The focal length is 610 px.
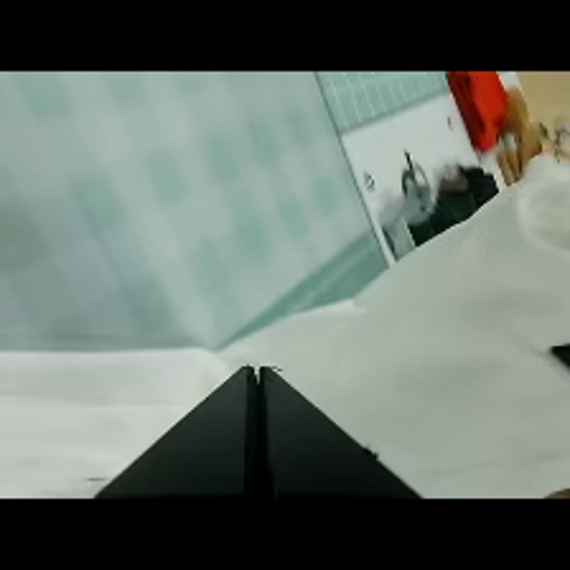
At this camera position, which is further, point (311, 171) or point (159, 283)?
point (311, 171)

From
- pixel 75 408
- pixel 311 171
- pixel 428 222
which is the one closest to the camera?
pixel 75 408

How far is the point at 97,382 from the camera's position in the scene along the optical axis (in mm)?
399

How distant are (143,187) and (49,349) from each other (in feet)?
0.479

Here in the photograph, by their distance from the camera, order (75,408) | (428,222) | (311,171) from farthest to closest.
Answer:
(428,222), (311,171), (75,408)

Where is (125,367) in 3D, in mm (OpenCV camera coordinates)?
(-96, 50, 419)

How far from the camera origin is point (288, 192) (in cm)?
62.1

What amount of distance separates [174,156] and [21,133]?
0.135 metres

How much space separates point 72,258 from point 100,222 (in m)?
0.036

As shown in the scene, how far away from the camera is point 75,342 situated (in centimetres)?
39.2

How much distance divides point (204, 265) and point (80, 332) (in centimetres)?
13.4

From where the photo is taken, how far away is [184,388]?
455mm

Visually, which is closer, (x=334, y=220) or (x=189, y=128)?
(x=189, y=128)

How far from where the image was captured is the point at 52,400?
37.1cm

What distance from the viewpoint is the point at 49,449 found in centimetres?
36.3

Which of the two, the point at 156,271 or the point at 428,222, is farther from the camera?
the point at 428,222

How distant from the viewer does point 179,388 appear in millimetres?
451

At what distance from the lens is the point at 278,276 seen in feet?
1.911

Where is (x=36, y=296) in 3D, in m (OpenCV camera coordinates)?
(-0.140, 0.001, 0.374)

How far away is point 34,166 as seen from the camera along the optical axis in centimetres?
38.3

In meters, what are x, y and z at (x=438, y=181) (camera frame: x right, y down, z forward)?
(0.276, -0.180, 0.973)

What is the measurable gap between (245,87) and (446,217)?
454mm

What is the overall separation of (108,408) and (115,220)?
0.430 feet
